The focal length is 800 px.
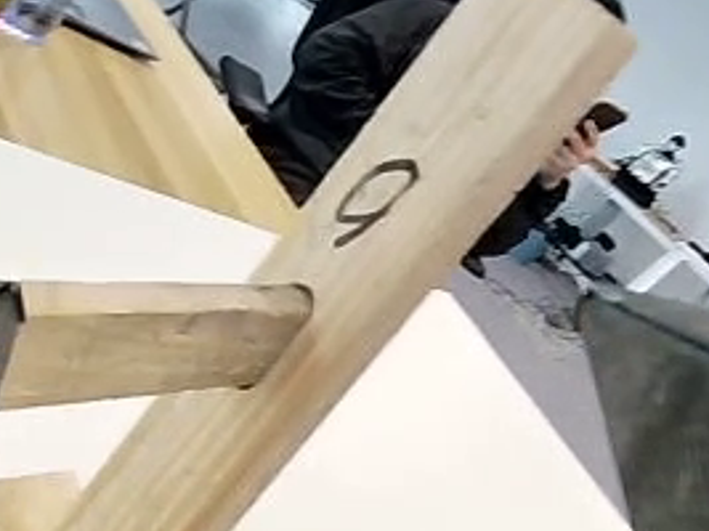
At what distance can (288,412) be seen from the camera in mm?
193

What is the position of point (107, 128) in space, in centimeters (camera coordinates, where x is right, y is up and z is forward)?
(-17.9, 9.9, 56.3)

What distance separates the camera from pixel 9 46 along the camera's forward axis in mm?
545

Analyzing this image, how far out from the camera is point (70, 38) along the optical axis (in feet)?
2.05

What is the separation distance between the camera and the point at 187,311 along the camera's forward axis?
0.15m

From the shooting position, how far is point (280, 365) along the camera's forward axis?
0.636 feet

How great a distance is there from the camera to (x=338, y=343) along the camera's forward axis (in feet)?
0.61

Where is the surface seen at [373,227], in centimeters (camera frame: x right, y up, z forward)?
(0.4, 0.9, 18.6)

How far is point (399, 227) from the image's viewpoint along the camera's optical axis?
18.2cm

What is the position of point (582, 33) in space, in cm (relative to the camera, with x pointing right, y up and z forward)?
(4.5, 4.6, 16.3)

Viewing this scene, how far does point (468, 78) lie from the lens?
177mm

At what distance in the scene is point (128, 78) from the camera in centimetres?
65.3
